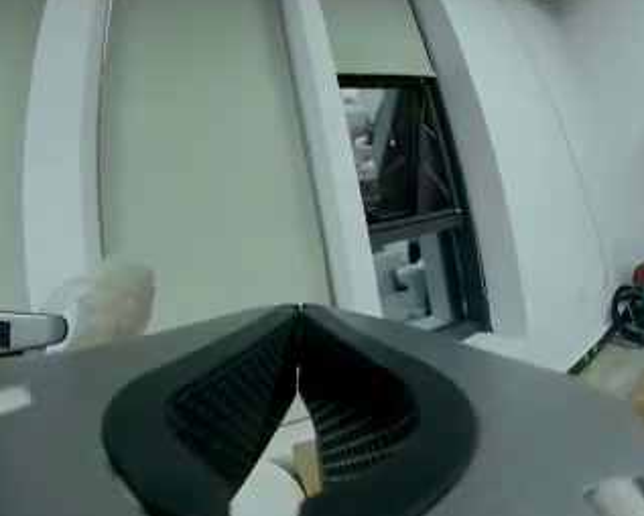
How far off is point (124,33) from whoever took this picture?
87.0 centimeters

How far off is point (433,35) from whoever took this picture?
132.9 centimeters

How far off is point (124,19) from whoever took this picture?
85.9 centimeters

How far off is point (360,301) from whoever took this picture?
106.2 centimeters

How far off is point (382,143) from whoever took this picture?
167.8 centimeters

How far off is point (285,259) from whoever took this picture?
115.3 centimeters

